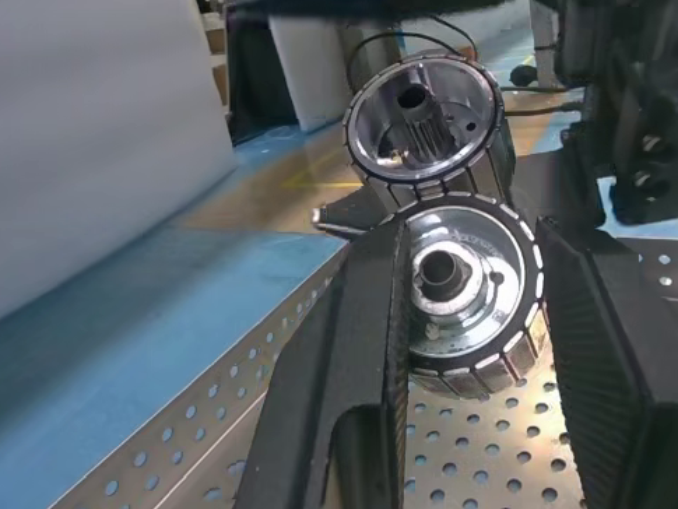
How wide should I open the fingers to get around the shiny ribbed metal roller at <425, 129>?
about 0.033 meters
